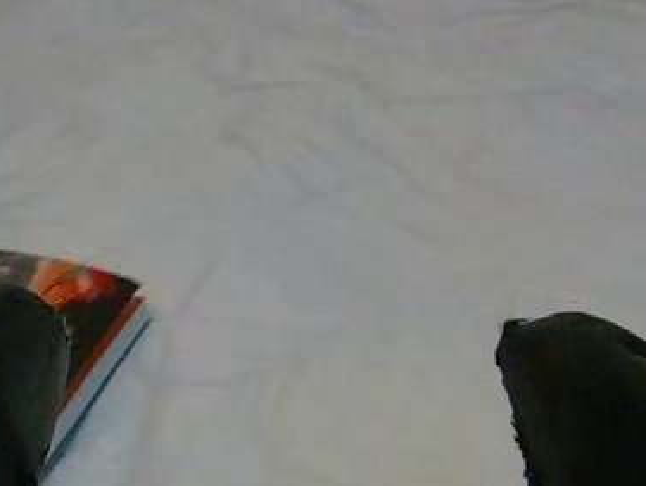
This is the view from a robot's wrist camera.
Prompt: What's the depth of the spot at pixel (501,104) in this frame (mm)? Just the number.
Response: 464

Prompt: What is the distance between the spot at pixel (563,66) and the spot at pixel (346,217), measured point to point (mm)? Just the number.
Response: 223

Prompt: Can you estimate how far the spot at pixel (375,284) is from the spot at pixel (501,104) (mm)? Just the number.
Response: 192

Prompt: At what distance from the camera does the spot at pixel (577,116) appear (mm)? Just the number.
Response: 447

